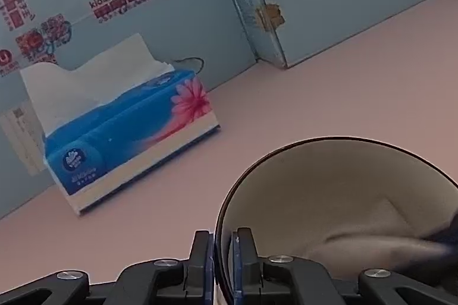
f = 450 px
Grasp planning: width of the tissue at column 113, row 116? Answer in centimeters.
Looks like 14.4 cm.
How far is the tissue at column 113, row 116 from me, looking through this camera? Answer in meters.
About 0.380 m from the camera.
